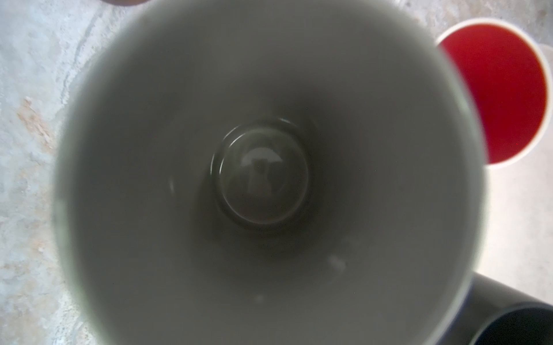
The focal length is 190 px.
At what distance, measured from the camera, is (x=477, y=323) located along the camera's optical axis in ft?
0.33

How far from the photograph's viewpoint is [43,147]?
0.19 meters

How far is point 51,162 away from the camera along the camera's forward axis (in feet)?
0.63

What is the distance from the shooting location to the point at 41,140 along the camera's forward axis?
0.630 feet

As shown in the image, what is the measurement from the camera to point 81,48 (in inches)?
7.64

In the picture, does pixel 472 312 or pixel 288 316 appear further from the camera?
pixel 472 312

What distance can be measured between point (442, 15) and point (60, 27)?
15.34 inches

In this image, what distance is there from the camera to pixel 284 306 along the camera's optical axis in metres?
0.07

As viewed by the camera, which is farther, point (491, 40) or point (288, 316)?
point (491, 40)

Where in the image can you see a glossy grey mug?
(270, 179)

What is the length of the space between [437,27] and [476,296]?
0.776ft

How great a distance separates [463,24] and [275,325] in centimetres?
18.1

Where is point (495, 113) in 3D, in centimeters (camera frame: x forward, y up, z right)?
(13.9, 4.3, 15.9)

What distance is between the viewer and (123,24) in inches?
7.70

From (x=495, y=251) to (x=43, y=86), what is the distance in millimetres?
481

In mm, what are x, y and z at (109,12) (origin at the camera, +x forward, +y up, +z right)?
(195, 156, -164)

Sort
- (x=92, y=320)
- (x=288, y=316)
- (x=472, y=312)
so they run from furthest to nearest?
(x=472, y=312) > (x=288, y=316) > (x=92, y=320)

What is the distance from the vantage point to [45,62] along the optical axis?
0.633 ft
